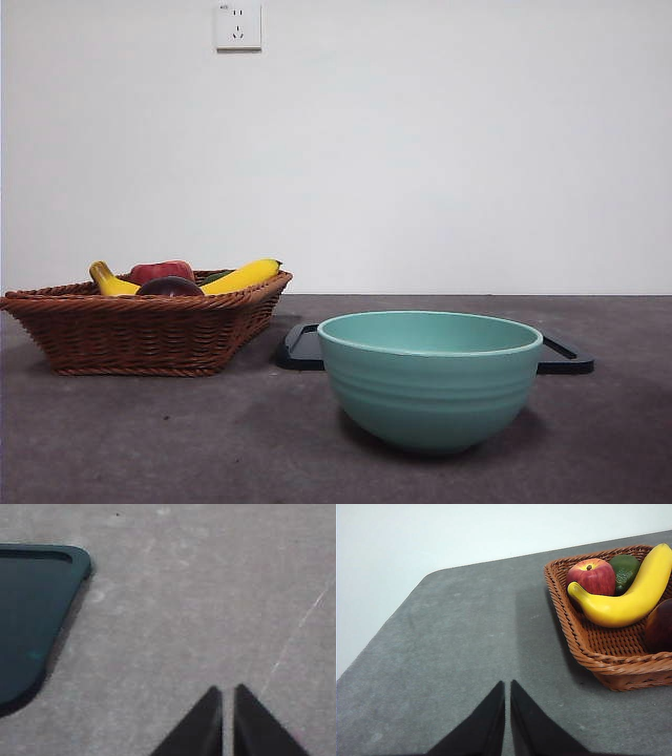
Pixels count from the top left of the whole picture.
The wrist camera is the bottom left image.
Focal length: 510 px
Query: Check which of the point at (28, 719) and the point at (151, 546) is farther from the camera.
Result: The point at (151, 546)
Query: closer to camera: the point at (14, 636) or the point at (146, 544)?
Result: The point at (14, 636)
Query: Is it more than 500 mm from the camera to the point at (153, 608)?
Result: No
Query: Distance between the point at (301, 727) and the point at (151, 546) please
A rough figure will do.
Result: Around 205 mm
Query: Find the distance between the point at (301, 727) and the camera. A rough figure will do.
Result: Around 264 mm
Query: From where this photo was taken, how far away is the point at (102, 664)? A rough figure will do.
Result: Around 304 mm
